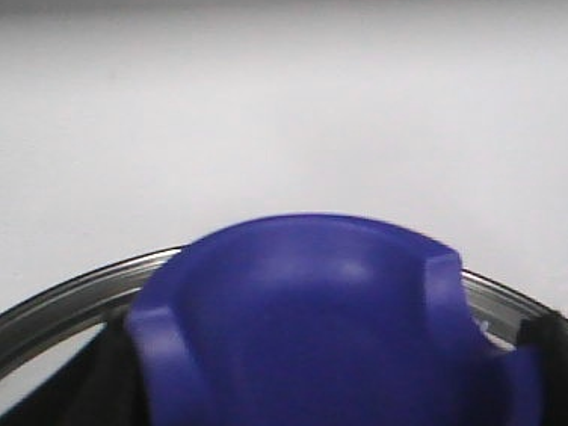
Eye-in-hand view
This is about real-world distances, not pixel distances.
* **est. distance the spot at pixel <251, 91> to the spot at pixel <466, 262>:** 0.167 m
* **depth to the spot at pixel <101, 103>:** 0.350 m
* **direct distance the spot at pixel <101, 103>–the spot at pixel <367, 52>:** 0.129 m
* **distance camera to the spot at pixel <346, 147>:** 0.383 m
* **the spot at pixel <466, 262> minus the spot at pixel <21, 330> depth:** 0.263 m
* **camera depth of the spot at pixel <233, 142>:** 0.371 m
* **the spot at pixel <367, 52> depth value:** 0.360 m
